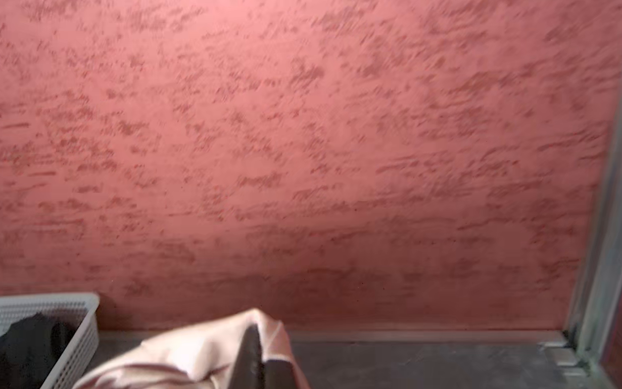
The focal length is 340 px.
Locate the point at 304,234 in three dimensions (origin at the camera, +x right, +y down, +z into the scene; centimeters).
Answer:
(-1.4, 5.9, 57.3)

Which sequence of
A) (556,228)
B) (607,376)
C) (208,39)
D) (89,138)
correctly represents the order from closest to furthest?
1. (208,39)
2. (89,138)
3. (556,228)
4. (607,376)

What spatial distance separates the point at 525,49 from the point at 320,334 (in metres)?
0.530

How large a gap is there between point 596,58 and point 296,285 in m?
0.504

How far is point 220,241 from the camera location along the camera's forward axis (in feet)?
1.932

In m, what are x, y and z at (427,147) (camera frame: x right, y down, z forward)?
(0.152, -0.061, 0.486)

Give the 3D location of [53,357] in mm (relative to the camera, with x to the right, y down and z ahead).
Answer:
(-478, 285, 597)

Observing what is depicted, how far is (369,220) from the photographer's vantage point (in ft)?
1.813

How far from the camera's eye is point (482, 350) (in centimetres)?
62.8

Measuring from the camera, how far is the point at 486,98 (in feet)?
1.477

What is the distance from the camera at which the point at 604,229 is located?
1.754ft

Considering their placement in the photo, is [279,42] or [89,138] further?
[89,138]

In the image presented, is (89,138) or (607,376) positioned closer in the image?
(89,138)

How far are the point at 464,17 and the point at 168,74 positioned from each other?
1.202 ft

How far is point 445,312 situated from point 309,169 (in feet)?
1.154

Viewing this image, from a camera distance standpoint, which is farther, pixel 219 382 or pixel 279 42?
pixel 279 42

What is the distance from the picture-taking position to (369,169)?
50.5cm

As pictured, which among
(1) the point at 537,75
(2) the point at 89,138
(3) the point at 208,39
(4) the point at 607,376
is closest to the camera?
(3) the point at 208,39

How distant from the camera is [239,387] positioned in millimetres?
74

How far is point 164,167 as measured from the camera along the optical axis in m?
0.507

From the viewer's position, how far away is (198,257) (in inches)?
24.21

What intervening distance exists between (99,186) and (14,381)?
375 millimetres

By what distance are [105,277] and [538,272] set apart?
76.6 cm
